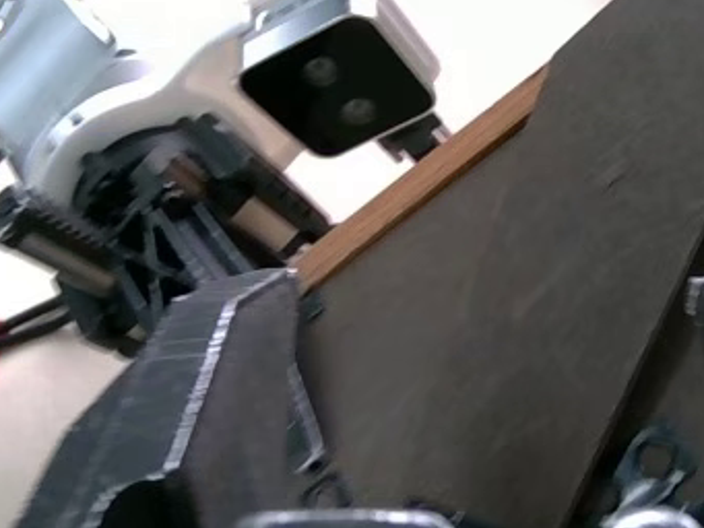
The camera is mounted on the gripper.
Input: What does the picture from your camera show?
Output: It shows a tilted close-up of a dark grey surface with a wooden edge, with pale robotic equipment and a black gripper-like mechanism beyond it.
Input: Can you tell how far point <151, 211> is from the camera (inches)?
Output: 8.2 inches
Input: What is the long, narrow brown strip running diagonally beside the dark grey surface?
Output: A wooden edge
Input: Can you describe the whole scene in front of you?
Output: A dark grey flat surface with a brown wooden edge fills much of the right side of the view. At the upper left is a white and grey robotic device with a black mechanism, set against a bright, pale background. Dark, worn-looking parts with shiny edges reach into the bottom of the view, probably from your own gripper.
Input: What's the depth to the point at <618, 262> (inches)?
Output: 5.8 inches
